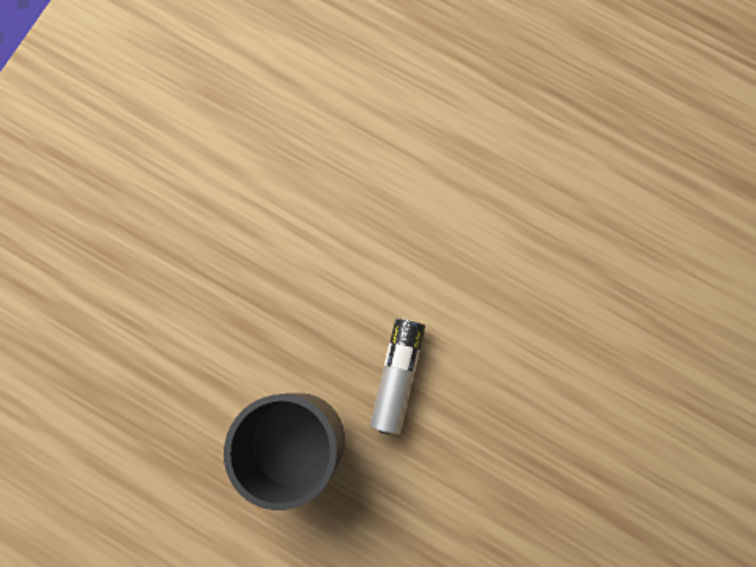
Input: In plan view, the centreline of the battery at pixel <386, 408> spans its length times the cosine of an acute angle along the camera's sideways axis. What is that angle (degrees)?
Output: ~76°
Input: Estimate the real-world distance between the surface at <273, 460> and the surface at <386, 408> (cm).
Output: ~5.6 centimeters
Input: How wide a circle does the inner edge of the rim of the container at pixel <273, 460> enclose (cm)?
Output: ~3.9 centimeters
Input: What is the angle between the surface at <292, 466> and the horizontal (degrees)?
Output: ~0°
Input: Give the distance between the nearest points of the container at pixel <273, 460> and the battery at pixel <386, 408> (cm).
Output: ~1.2 centimeters
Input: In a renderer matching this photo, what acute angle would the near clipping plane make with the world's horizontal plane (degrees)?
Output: ~9°
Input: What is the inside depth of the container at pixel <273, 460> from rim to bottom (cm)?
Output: ~3.3 centimeters
